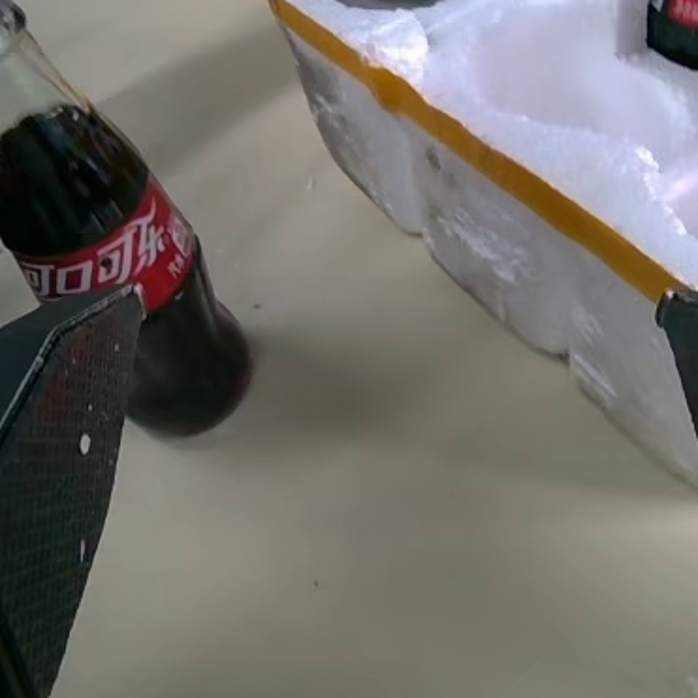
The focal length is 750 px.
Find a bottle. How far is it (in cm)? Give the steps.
Position in the image: (87, 221)
Edge pixels: (8, 246), (139, 154)
Size in pixels = sqrt((139 - 8)**2 + (246 - 154)**2) = 160 px
True size ~ 4.5 cm
Depth = focal length * true size / size in pixels = 750 * 4.5 / 160 = 21.1 cm
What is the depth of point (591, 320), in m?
0.214
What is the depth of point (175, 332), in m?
0.236
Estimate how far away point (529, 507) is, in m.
0.231
